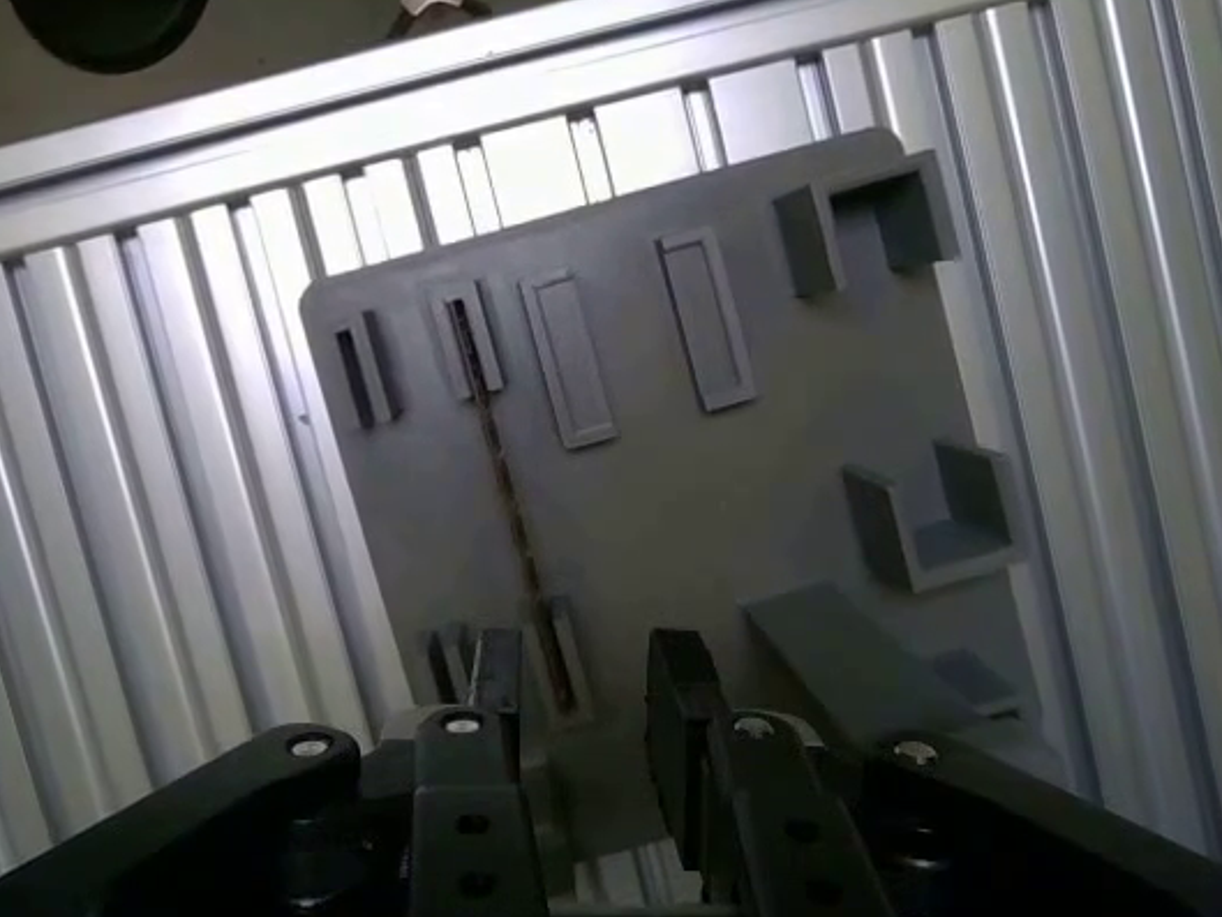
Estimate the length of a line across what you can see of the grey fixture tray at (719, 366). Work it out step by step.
True span ≈ 20.4 cm
Edges: (382, 590), (969, 425)
Apparent span = √((969 - 382)² + (590 - 425)²) = 610 px
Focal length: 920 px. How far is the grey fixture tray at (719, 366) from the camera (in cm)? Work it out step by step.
Distance = focal length · true span / apparent span = 920 · 20.4 / 610 = 30.8 cm
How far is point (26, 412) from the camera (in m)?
0.308
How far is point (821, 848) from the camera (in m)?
0.091
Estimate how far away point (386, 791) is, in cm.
11.2
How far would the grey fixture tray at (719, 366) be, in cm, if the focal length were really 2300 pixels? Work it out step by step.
Distance = focal length · true span / apparent span = 2300 · 20.4 / 610 = 76.9 cm
